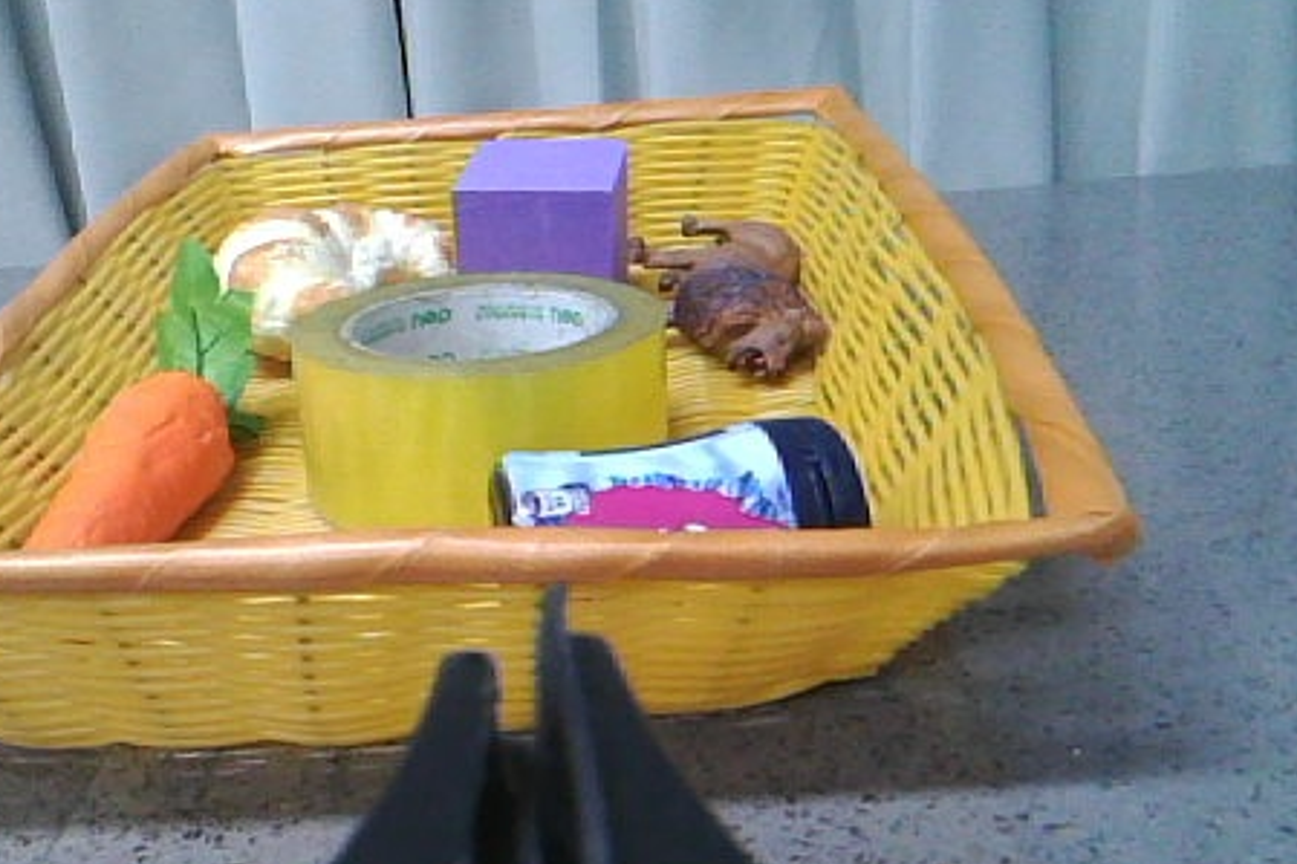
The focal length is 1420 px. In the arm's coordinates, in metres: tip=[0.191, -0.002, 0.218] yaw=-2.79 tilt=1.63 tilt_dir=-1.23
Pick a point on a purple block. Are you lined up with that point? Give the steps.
Purple block: at (541, 206)
Where the gripper would land if lowered straight down: below the image
Offset right in the image: about 0.003 m
Offset up in the image: about 0.404 m
Image right, in the arm's axes = (cos(yaw), sin(yaw)) = (cos(-2.79), sin(-2.79)) = (-0.939, -0.344)
Image up, in the arm's axes = (-sin(yaw), cos(yaw)) = (0.344, -0.939)
Move = offset right * image right + offset up * image up = 0.003 * (-0.939, -0.344) + 0.404 * (0.344, -0.939) = (0.136, -0.380) m
New position = tip + move = (0.191, -0.002) + (0.136, -0.380) = (0.327, -0.382) m
Length of the move = sqrt(0.136^2 + (-0.380)^2) = 0.404 m
Lined up (within 0.02 m)? 0.404 >= 0.02, so no
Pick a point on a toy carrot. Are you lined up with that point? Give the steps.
Toy carrot: at (140, 463)
Where the gripper would land if lowered straight down: below the image
Offset right in the image: about -0.115 m
Offset up in the image: about 0.265 m
Image right, in the arm's axes = (cos(yaw), sin(yaw)) = (cos(-2.79), sin(-2.79)) = (-0.939, -0.344)
Image up, in the arm's axes = (-sin(yaw), cos(yaw)) = (0.344, -0.939)
Move = offset right * image right + offset up * image up = -0.115 * (-0.939, -0.344) + 0.265 * (0.344, -0.939) = (0.199, -0.209) m
New position = tip + move = (0.191, -0.002) + (0.199, -0.209) = (0.390, -0.211) m
Length of the move = sqrt(0.199^2 + (-0.209)^2) = 0.289 m
Lined up (within 0.02 m)? 0.289 >= 0.02, so no
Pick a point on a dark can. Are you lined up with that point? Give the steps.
Dark can: at (686, 481)
Where the gripper would land if lowered straight down: below the image
Offset right in the image: about 0.028 m
Offset up in the image: about 0.184 m
Image right, in the arm's axes = (cos(yaw), sin(yaw)) = (cos(-2.79), sin(-2.79)) = (-0.939, -0.344)
Image up, in the arm's axes = (-sin(yaw), cos(yaw)) = (0.344, -0.939)
Move = offset right * image right + offset up * image up = 0.028 * (-0.939, -0.344) + 0.184 * (0.344, -0.939) = (0.037, -0.182) m
New position = tip + move = (0.191, -0.002) + (0.037, -0.182) = (0.228, -0.184) m
Length of the move = sqrt(0.037^2 + (-0.182)^2) = 0.186 m
Lined up (within 0.02 m)? 0.186 >= 0.02, so no
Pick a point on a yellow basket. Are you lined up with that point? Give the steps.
Yellow basket: at (342, 637)
Where the gripper would land if lowered straight down: below the image
Offset right in the image: about -0.044 m
Offset up in the image: about 0.143 m
Image right, in the arm's axes = (cos(yaw), sin(yaw)) = (cos(-2.79), sin(-2.79)) = (-0.939, -0.344)
Image up, in the arm's axes = (-sin(yaw), cos(yaw)) = (0.344, -0.939)
Move = offset right * image right + offset up * image up = -0.044 * (-0.939, -0.344) + 0.143 * (0.344, -0.939) = (0.091, -0.119) m
New position = tip + move = (0.191, -0.002) + (0.091, -0.119) = (0.282, -0.121) m
Length of the move = sqrt(0.091^2 + (-0.119)^2) = 0.150 m
Lined up (within 0.02 m)? 0.150 >= 0.02, so no
